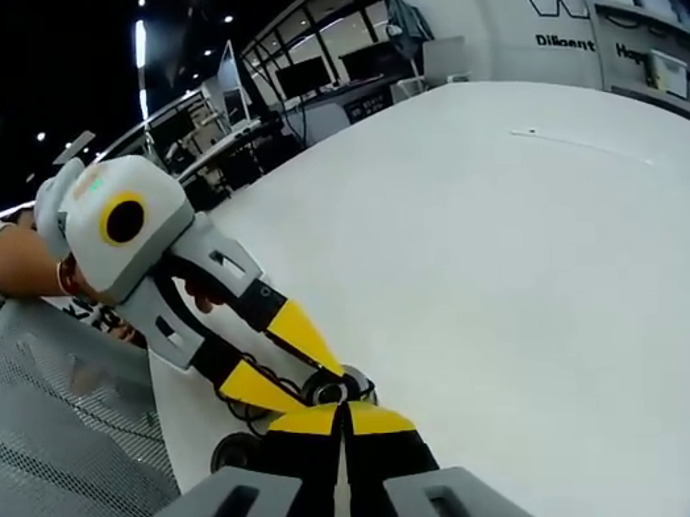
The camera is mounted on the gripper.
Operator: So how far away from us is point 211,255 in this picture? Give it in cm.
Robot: 15.0 cm
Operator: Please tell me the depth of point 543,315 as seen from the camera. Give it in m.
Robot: 0.135 m
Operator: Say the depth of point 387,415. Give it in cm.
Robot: 9.0 cm
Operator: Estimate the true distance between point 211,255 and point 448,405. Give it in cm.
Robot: 15.4 cm
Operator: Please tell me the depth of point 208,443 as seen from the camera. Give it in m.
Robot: 0.144 m
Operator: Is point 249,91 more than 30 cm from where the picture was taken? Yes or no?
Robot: yes
